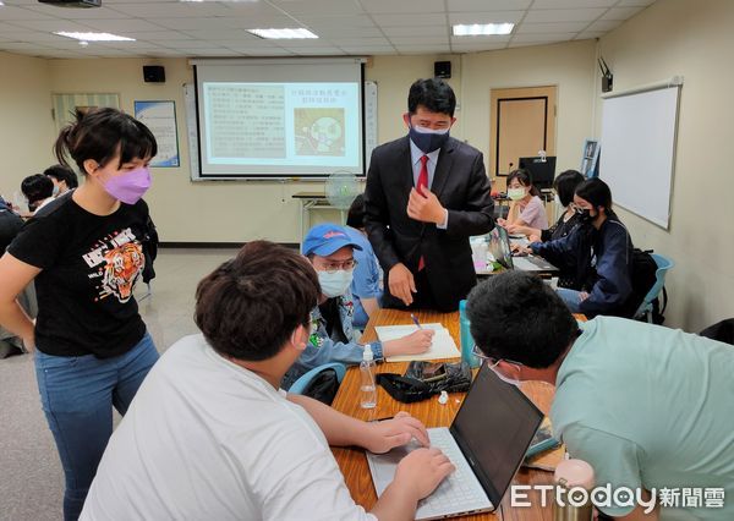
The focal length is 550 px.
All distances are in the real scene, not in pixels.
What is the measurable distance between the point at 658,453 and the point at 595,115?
626 cm

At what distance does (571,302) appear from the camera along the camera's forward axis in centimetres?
334

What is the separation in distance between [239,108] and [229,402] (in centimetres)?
719

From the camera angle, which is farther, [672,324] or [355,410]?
[672,324]

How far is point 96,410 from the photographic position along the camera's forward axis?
5.57ft

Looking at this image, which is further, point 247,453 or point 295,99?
point 295,99

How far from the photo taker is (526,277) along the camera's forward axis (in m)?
1.20

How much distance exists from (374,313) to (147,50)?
6.10 meters

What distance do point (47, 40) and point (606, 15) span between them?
19.3 ft

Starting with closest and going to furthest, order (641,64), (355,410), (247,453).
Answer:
1. (247,453)
2. (355,410)
3. (641,64)

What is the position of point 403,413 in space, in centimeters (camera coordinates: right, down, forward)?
(9, 38, 136)

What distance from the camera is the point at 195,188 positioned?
791cm

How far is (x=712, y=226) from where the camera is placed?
11.4ft

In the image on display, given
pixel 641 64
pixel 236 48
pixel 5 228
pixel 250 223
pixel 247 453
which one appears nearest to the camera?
pixel 247 453

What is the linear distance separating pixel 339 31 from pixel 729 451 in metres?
5.36

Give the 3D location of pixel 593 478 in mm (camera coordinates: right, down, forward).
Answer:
(265, 255, 649)

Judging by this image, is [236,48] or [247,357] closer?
[247,357]

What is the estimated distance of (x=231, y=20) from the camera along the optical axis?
509cm

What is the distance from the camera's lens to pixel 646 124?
4.62m

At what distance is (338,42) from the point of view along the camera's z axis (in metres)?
6.24

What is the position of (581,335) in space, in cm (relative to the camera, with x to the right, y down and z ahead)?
(45, 16, 116)

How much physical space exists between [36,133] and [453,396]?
7932mm

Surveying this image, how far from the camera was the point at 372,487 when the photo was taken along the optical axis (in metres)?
1.17
